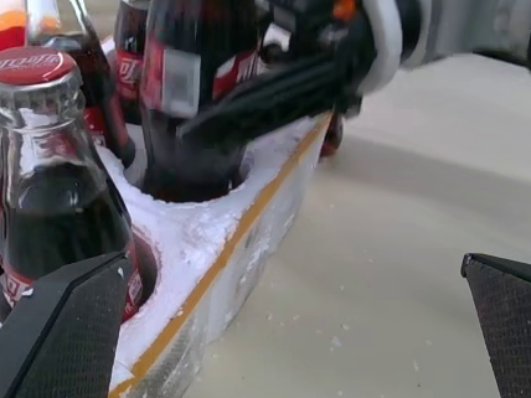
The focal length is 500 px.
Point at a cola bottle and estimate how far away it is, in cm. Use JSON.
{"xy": [200, 51], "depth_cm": 20.6}
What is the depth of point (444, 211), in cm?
39.6
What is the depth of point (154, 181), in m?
0.249
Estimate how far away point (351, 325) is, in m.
0.304
